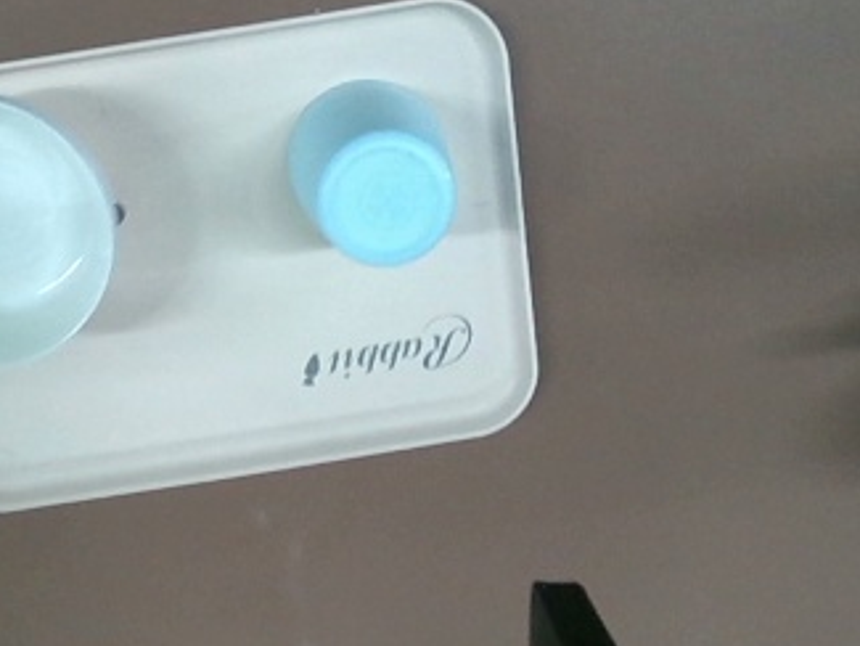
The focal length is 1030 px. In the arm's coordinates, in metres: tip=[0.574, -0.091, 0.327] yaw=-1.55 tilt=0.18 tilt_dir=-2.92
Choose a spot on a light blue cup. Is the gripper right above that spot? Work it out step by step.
Light blue cup: pixel (369, 152)
Going straight down, the gripper lands at: (248, 163)
Error right in the image ≈ 0.048 m
Error up in the image ≈ 0.022 m
Image right, in the arm's axes = (cos(yaw), sin(yaw)) = (cos(-1.55), sin(-1.55)) = (0.021, -1.000)
Image up, in the arm's axes = (-sin(yaw), cos(yaw)) = (1.000, 0.021)
Move = error right * image right + error up * image up = 0.048 * (0.021, -1.000) + 0.022 * (1.000, 0.021) = (0.023, -0.048) m
Goal = tip + move = (0.574, -0.091) + (0.023, -0.048) = (0.597, -0.139) m
Length of the move = sqrt(0.023^2 + (-0.048)^2) = 0.053 m
Lined up (within 0.02 m)? 0.053 >= 0.02, so no
